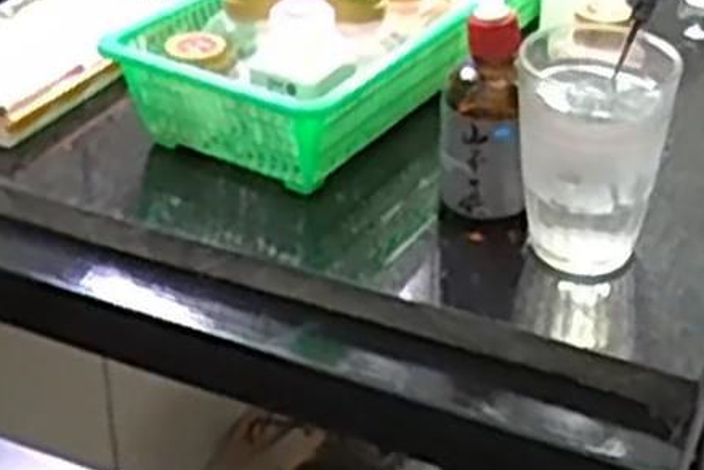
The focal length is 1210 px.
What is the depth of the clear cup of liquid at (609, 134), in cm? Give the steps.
Edges: (616, 25), (564, 275)
True size ≈ 11.3 cm
Apparent size = √((616 - 564)² + (275 - 25)²) = 255 px
Distance = focal length · true size / apparent size = 1210 · 11.3 / 255 = 53.6 cm
